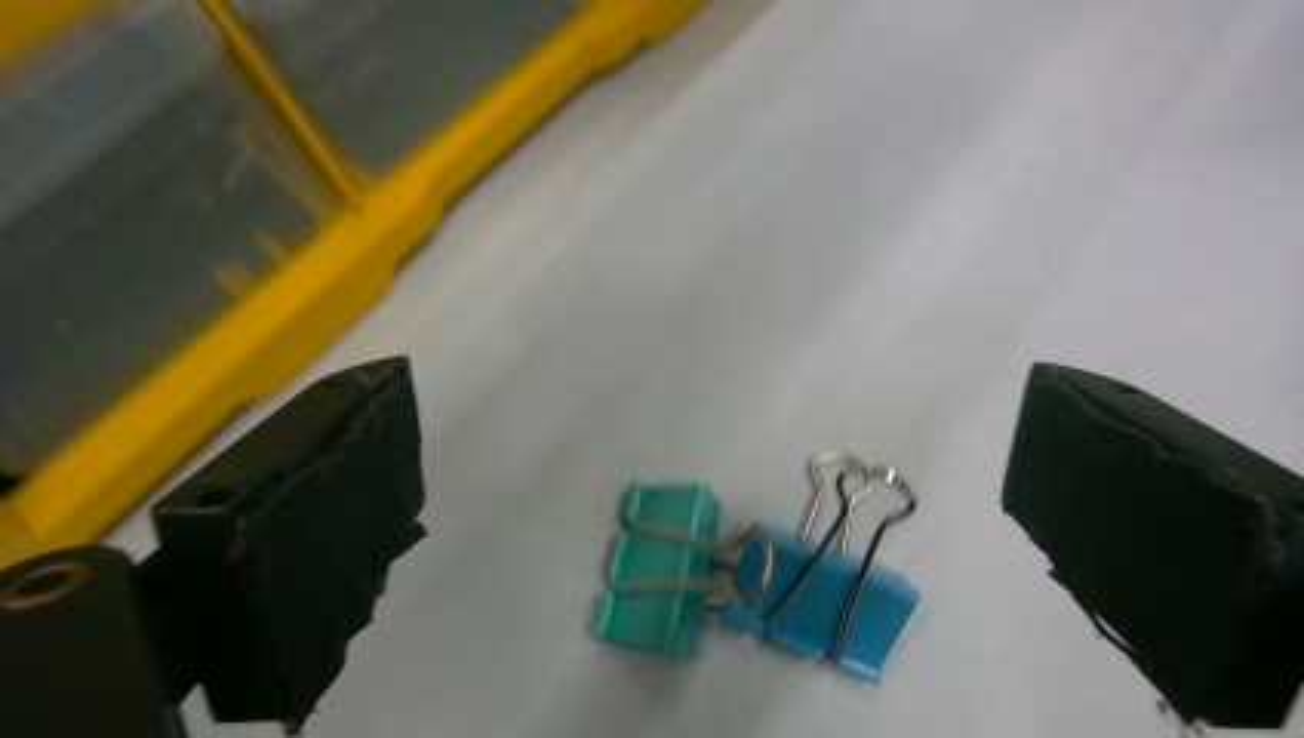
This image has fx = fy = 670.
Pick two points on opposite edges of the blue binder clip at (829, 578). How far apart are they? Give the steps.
Physical size ≈ 5.6 cm
Edges: (801, 653), (872, 466)
Size in the image = √((872 - 801)² + (653 - 466)²) = 200 px
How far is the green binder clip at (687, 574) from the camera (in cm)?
16.5
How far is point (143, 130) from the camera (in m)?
0.148
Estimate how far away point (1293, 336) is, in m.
0.200
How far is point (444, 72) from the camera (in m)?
0.205
